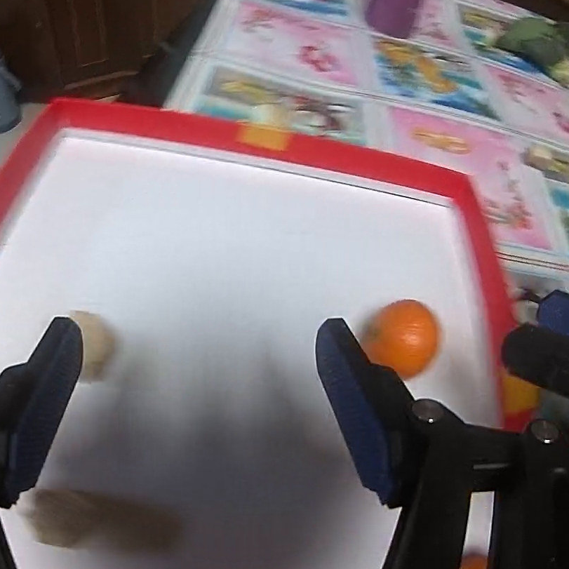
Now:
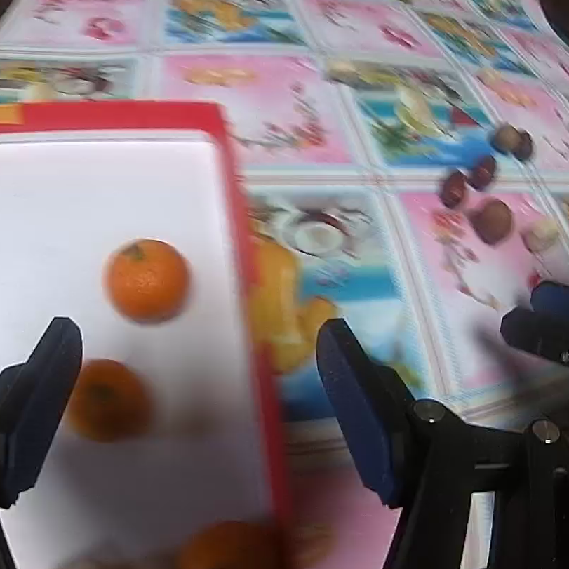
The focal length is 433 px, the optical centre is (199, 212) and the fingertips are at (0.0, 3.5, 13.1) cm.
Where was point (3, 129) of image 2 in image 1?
[260, 152]
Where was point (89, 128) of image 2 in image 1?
[352, 173]
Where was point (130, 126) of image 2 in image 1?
[392, 180]
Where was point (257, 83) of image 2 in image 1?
[471, 153]
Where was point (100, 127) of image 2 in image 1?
[363, 174]
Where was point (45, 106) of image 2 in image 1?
[312, 140]
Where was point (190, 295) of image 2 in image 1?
[441, 357]
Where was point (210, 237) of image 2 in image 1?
[460, 305]
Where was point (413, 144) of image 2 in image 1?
out of view
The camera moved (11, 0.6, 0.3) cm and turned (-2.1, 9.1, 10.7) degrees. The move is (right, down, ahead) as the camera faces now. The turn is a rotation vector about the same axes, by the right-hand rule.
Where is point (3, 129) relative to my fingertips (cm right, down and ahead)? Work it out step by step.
In image 1: (260, 152)
Lens distortion: too large to triangulate
Depth ≈ 24.6 cm
Right of the camera ≈ -12.2 cm
Down from the camera ≈ -5.1 cm
Offset = (right, down, depth) - fingertips = (-12.2, -5.1, 24.6) - (0.0, 3.5, 13.1) = (-12.2, -8.6, 11.5) cm
Between the fingers? no
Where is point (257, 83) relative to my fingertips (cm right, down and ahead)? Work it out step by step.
In image 1: (471, 153)
Lens distortion: too large to triangulate
Depth ≈ 31.5 cm
Right of the camera ≈ 4.3 cm
Down from the camera ≈ -9.7 cm
Offset = (right, down, depth) - fingertips = (4.3, -9.7, 31.5) - (0.0, 3.5, 13.1) = (4.3, -13.2, 18.4) cm
Between the fingers? no
